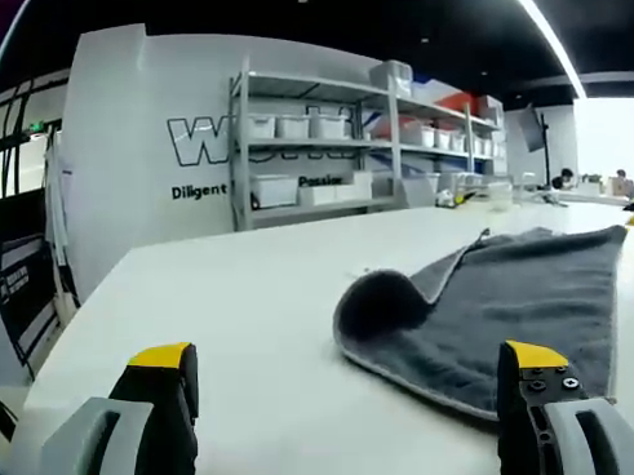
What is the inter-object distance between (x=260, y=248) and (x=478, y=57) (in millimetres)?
4038

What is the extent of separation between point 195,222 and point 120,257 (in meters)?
0.818

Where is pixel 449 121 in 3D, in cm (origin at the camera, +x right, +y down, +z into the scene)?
(200.2, -177.0, 356.9)

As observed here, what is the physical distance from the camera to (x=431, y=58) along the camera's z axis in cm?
294.4

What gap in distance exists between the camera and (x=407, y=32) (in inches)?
92.90

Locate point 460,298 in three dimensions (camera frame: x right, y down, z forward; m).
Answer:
(0.166, 0.074, 0.284)

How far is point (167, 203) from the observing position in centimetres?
222.4

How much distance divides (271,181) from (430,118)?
2.627 m

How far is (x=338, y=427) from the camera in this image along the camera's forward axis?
0.144 m

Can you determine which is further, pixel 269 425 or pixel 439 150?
pixel 439 150

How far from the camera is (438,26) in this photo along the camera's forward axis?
2157 mm

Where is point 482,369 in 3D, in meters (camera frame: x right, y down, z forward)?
(0.119, 0.101, 0.159)

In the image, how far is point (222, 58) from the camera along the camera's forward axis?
2.199 meters

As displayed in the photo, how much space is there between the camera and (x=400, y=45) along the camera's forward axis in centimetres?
265.3

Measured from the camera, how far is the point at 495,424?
115 mm

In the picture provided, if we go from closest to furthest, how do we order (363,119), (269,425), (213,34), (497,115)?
(269,425), (213,34), (363,119), (497,115)

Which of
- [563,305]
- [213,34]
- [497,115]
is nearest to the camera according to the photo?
[563,305]

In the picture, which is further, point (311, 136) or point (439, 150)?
point (439, 150)

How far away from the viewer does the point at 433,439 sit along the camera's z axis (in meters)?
0.121

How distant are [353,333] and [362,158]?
3.054 metres

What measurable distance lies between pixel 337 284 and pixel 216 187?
90.72 inches

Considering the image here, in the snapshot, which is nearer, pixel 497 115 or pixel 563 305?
pixel 563 305

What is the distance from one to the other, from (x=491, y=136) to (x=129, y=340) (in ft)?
18.140
